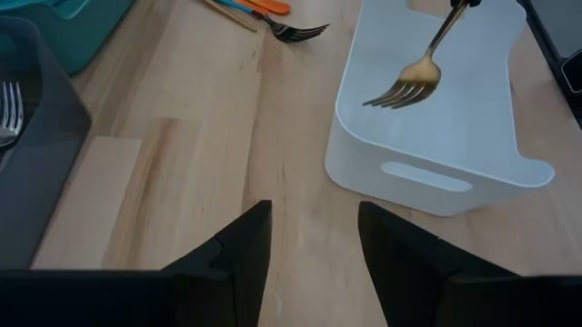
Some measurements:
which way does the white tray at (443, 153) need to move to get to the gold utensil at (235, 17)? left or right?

left

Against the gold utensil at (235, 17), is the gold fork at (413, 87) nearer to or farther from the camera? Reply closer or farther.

closer

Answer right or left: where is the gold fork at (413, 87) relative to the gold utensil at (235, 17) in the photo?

right

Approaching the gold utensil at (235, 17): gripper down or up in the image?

up

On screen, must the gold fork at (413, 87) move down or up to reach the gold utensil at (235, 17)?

up

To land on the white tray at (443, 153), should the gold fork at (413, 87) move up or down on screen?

down

